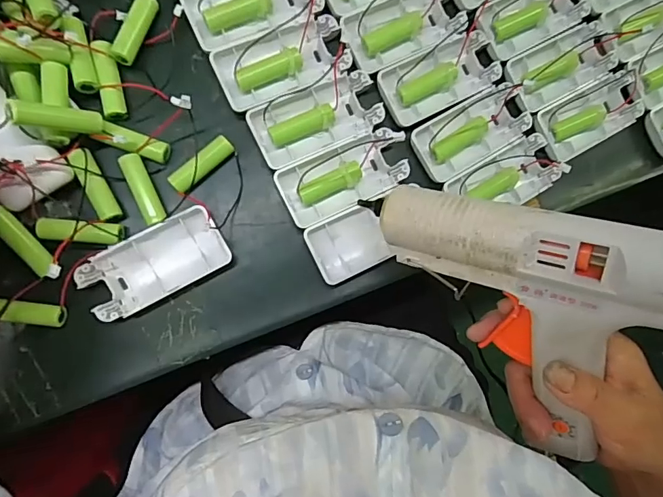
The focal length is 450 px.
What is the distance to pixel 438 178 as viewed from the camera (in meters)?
0.345

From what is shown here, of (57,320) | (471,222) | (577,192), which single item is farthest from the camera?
(577,192)

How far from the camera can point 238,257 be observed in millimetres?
343

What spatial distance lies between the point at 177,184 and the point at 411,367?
0.241m

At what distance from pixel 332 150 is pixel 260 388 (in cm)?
19.8

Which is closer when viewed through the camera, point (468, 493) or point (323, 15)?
point (468, 493)

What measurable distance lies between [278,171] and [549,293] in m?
0.200

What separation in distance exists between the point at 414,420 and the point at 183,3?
314 millimetres

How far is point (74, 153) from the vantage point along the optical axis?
1.057 ft

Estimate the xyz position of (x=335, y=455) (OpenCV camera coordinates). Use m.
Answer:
(0.002, 0.109, 0.232)

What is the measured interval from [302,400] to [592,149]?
0.309m

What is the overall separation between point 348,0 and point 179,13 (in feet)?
0.394

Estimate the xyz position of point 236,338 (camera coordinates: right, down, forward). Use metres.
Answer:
(-0.069, 0.067, 0.337)

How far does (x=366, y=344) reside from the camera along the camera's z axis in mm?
396

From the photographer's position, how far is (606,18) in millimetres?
358

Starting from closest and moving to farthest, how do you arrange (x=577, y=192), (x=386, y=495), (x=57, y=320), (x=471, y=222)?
(x=386, y=495)
(x=471, y=222)
(x=57, y=320)
(x=577, y=192)

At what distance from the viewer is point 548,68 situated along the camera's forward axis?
35.2 cm

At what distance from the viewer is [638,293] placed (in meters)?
0.204

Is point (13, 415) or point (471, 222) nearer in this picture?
point (471, 222)

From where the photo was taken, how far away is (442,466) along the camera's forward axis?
0.750ft

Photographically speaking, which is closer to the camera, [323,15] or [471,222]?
[471,222]

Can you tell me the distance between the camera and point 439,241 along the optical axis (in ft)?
0.864

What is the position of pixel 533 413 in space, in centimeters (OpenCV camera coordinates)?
(12.9, 10.6, 27.2)
